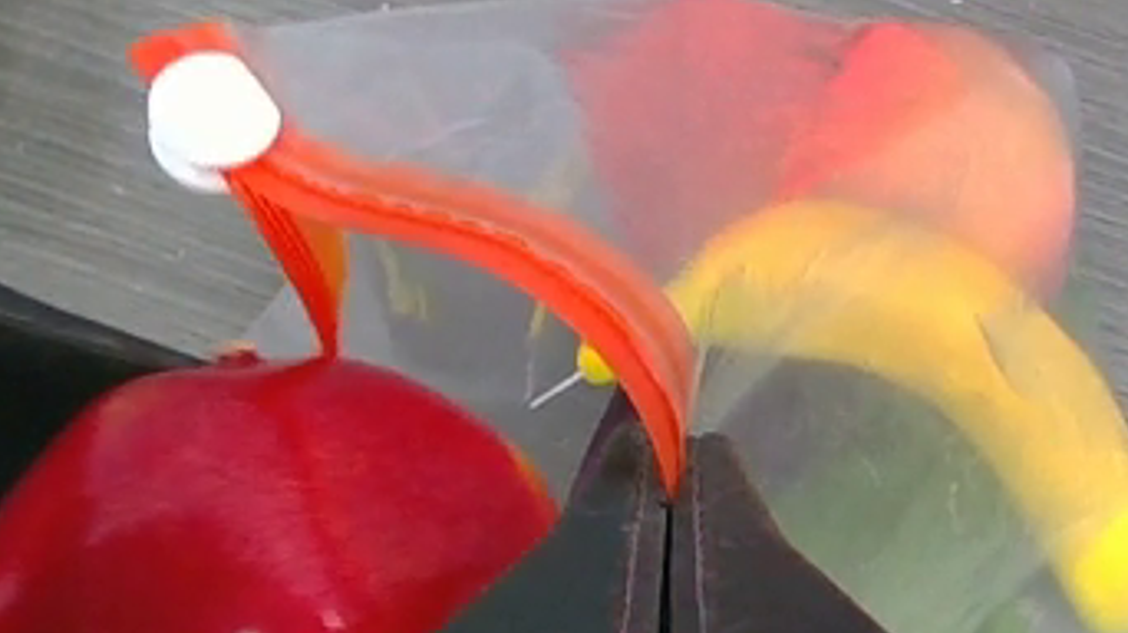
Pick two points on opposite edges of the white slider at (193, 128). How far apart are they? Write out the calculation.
Real size ≈ 1.6 cm
Edge pixels: (159, 161), (253, 73)
Apparent size = √((253 - 159)² + (161 - 73)²) = 129 px
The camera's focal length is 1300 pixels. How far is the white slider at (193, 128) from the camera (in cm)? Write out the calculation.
Depth = focal length × real size / apparent size = 1300 × 1.6 / 129 = 16.1 cm
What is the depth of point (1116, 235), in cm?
37.6
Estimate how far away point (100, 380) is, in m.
0.171
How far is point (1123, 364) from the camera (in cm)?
36.7
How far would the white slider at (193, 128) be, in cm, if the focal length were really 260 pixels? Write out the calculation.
Depth = focal length × real size / apparent size = 260 × 1.6 / 129 = 3.2 cm
